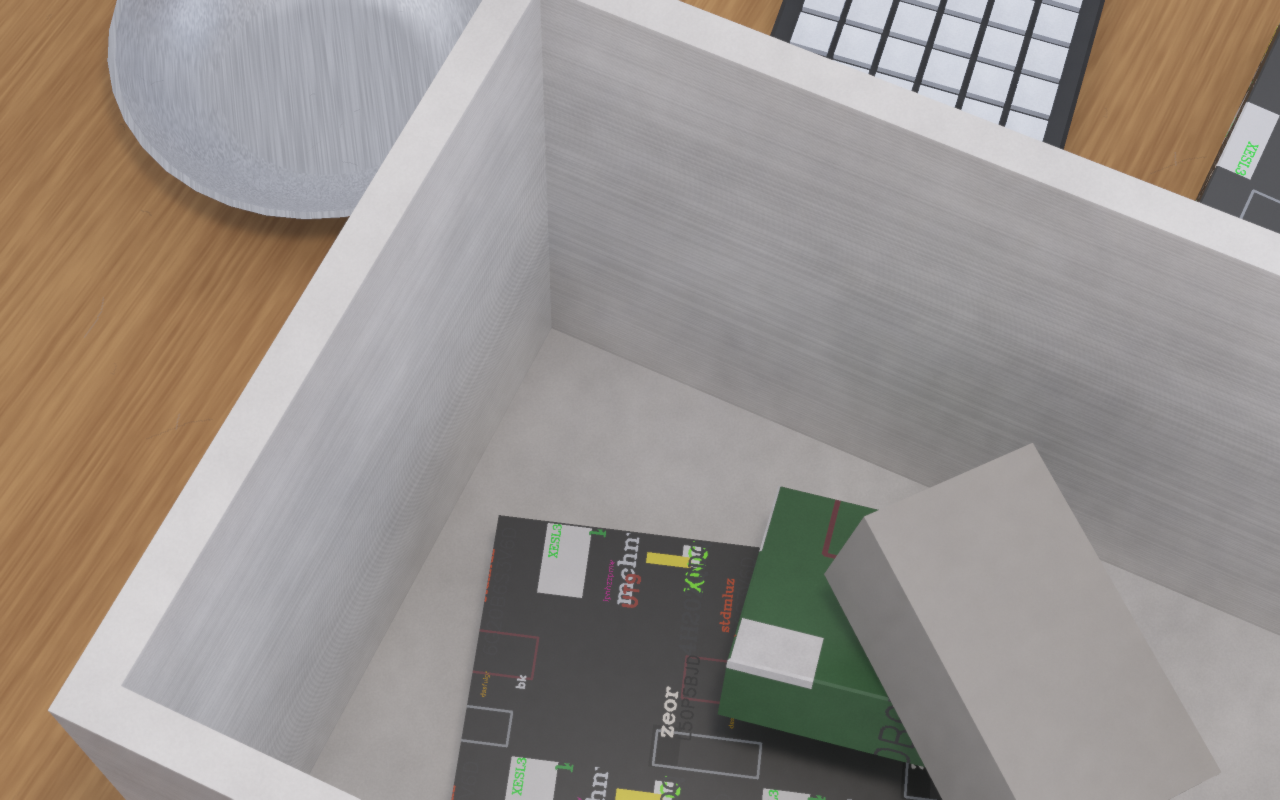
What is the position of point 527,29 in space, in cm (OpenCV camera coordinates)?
(-3.3, -11.0, 57.7)

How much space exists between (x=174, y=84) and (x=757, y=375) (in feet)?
0.90

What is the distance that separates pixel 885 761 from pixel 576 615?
0.12m

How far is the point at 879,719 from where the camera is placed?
623 millimetres

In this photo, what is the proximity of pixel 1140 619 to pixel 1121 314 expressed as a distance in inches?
6.99

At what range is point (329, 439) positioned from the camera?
55.6cm

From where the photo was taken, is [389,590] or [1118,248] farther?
[389,590]

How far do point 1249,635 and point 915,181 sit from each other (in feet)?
0.84

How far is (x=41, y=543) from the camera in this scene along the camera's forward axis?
72.7 cm

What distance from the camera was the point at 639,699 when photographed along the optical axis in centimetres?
67.5

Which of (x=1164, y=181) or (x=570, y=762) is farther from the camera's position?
(x=1164, y=181)

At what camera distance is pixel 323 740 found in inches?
27.10

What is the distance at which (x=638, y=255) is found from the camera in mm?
686

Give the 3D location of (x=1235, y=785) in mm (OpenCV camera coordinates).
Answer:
(212, 137, 695)

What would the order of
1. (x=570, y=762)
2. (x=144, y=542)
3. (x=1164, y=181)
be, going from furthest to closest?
(x=1164, y=181) → (x=144, y=542) → (x=570, y=762)

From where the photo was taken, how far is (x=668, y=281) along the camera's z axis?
69.2 centimetres

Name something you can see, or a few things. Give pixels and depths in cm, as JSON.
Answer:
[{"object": "bowl", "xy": [277, 92], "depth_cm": 81.0}]

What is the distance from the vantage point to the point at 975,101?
802 mm
